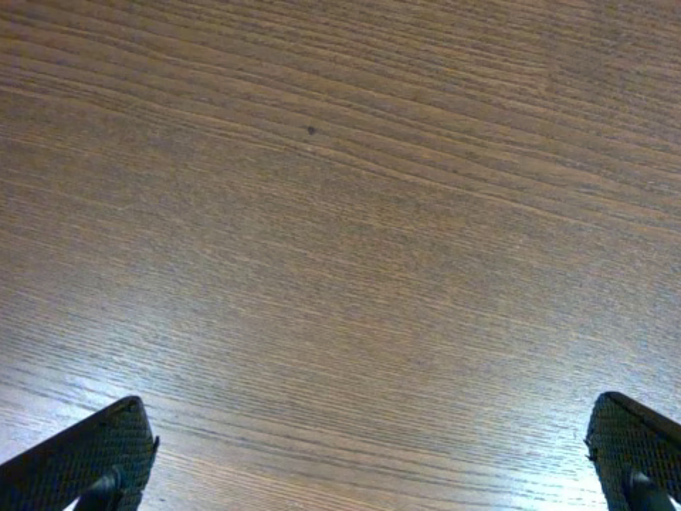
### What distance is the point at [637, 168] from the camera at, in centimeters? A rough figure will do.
~20 centimeters

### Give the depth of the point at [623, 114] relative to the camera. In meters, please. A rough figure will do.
~0.19 meters

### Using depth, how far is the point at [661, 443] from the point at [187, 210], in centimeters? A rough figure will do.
~22 centimeters

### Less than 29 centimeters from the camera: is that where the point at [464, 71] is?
yes

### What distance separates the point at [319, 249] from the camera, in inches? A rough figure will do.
~9 inches

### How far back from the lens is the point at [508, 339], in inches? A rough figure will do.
~9 inches

